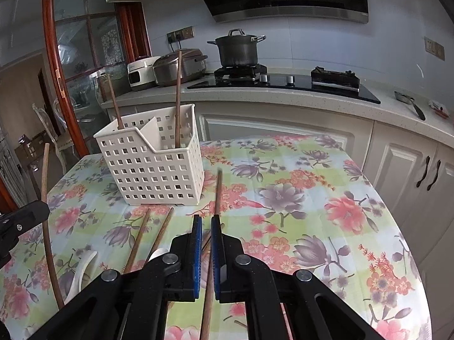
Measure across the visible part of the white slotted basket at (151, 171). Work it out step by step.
Physical span ~ 16.0 cm
Edge pixels: (142, 112), (155, 203)
Span in pixels = sqrt((155 - 142)**2 + (203 - 112)**2) = 92 px
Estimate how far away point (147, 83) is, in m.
1.170
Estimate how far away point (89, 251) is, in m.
0.258
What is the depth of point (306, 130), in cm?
58.5
